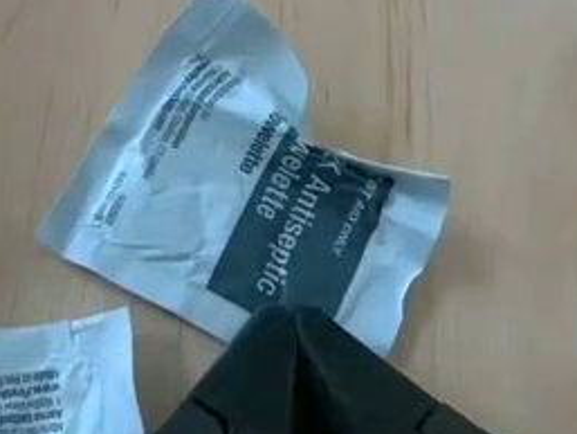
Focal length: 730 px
1. What's the camera's distance to the spot at pixel 102,349 (cm)? Round it.
9 cm
2. Along the viewing direction, how far away is the spot at pixel 261,378 (cm)? Round it.
8 cm
3. distance from the spot at pixel 304,356 to the spot at pixel 266,324 (cm)? Round it.
1 cm
4. distance camera the spot at pixel 304,356
(Unit: cm) Round it.
9 cm
5. What's the camera's distance to the spot at pixel 266,324 (cm)? Round it.
10 cm
6. Give me the range from the camera to the spot at pixel 328,405. (Unit: cm) Round it.
8 cm
